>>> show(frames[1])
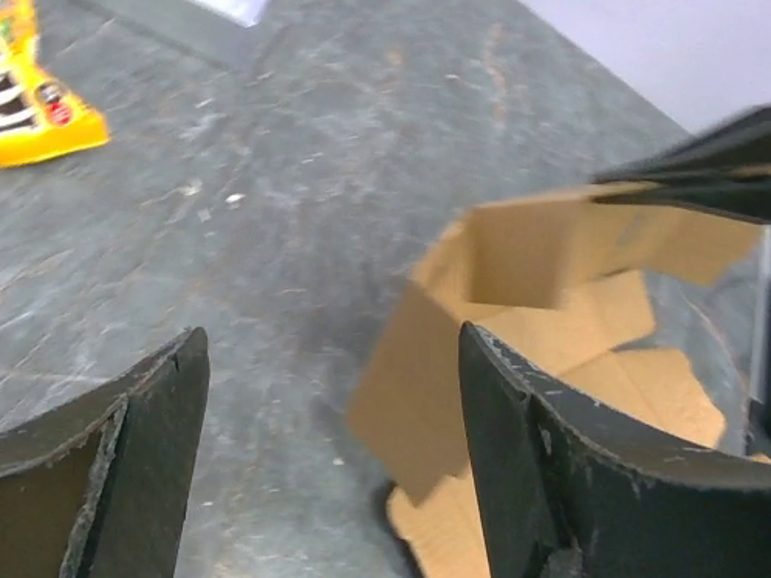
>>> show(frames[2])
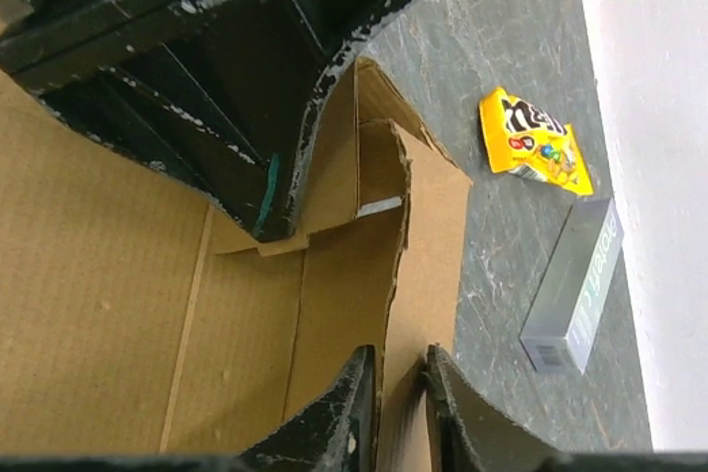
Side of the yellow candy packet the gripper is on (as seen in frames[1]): right
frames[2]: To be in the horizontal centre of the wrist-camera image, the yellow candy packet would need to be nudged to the left.
